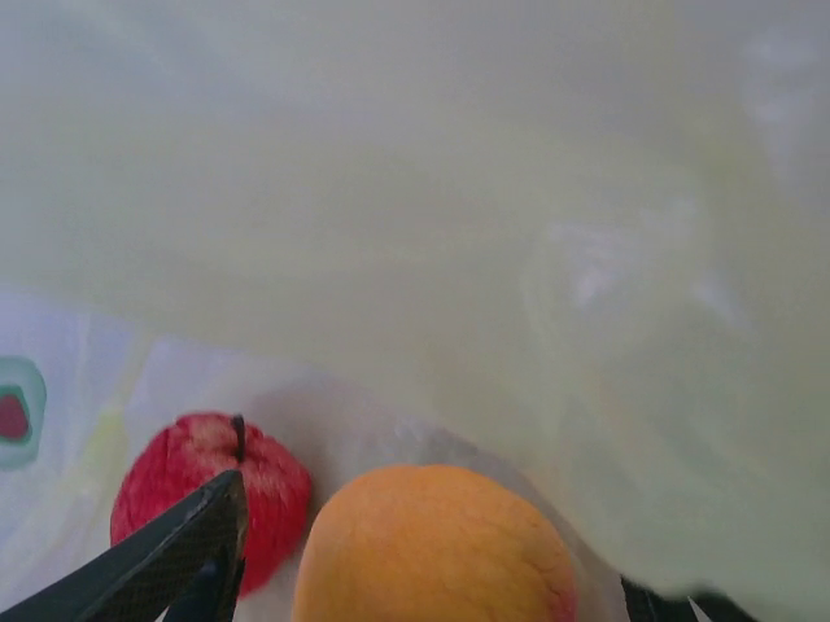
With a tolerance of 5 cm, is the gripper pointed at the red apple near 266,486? no
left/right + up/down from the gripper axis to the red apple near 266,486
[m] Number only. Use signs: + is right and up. -0.054, -0.055
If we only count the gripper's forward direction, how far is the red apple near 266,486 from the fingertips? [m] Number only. 0.057
